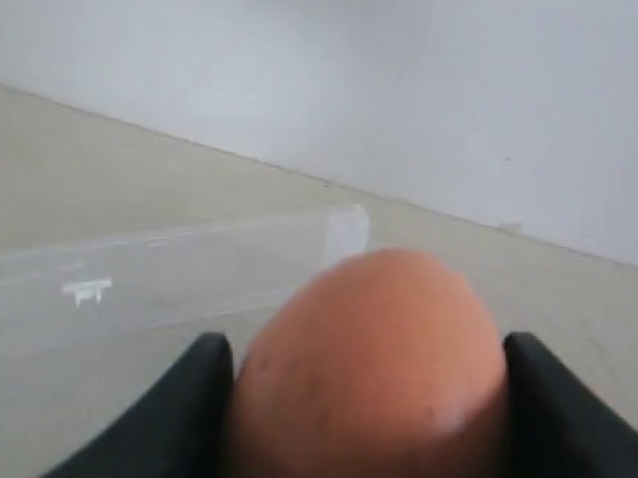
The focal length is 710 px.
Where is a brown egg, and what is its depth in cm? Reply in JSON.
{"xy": [368, 418], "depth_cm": 8.7}
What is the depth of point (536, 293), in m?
0.518
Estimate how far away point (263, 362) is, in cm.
9.7
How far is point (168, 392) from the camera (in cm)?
9.3
